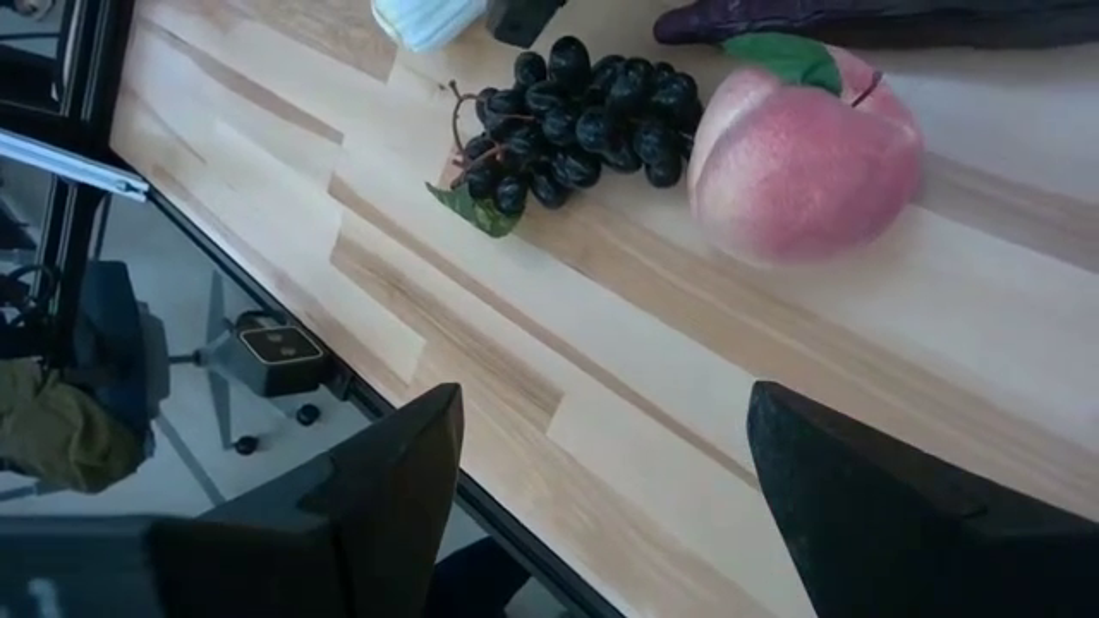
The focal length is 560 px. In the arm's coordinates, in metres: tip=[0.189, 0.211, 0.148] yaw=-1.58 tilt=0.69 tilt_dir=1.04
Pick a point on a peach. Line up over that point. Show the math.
Peach: pixel (802, 172)
Going straight down, the gripper lands at: (791, 344)
Gap right in the image ≈ 0.015 m
Gap up in the image ≈ 0.060 m
Image right, in the arm's axes = (cos(yaw), sin(yaw)) = (cos(-1.58), sin(-1.58)) = (-0.009, -1.000)
Image up, in the arm's axes = (-sin(yaw), cos(yaw)) = (1.000, -0.009)
Move = gap right · image right + gap up · image up = 0.015 · (-0.009, -1.000) + 0.060 · (1.000, -0.009) = (0.060, -0.016) m
Target = tip + move = (0.189, 0.211) + (0.060, -0.016) = (0.249, 0.195) m
Distance to move = √(0.060² + (-0.016)²) = 0.062 m
Lined up to begin with (within 0.02 m)? 0.062 ≥ 0.02, so no
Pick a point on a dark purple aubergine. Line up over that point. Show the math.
Dark purple aubergine: pixel (845, 28)
Going straight down, the gripper lands at: (791, 344)
Gap right in the image ≈ 0.021 m
Gap up in the image ≈ 0.122 m
Image right, in the arm's axes = (cos(yaw), sin(yaw)) = (cos(-1.58), sin(-1.58)) = (-0.009, -1.000)
Image up, in the arm's axes = (-sin(yaw), cos(yaw)) = (1.000, -0.009)
Move = gap right · image right + gap up · image up = 0.021 · (-0.009, -1.000) + 0.122 · (1.000, -0.009) = (0.122, -0.022) m
Target = tip + move = (0.189, 0.211) + (0.122, -0.022) = (0.311, 0.189) m
Distance to move = √(0.122² + (-0.022)²) = 0.124 m
Lined up to begin with (within 0.02 m)? 0.124 ≥ 0.02, so no
